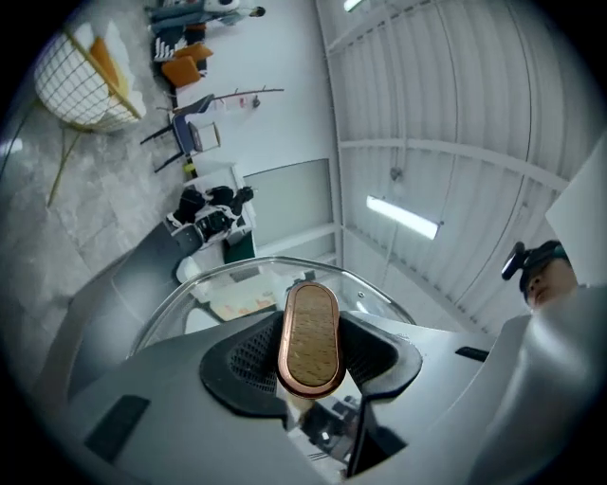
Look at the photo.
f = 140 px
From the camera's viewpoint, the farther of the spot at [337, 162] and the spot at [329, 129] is the spot at [337, 162].
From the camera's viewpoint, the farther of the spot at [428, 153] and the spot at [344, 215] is the spot at [344, 215].
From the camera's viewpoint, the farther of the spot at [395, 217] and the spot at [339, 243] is the spot at [339, 243].
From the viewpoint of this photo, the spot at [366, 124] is 6.3 ft away.
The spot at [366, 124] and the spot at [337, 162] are 3.5 ft apart.
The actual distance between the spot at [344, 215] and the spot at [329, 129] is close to 6.4 ft.
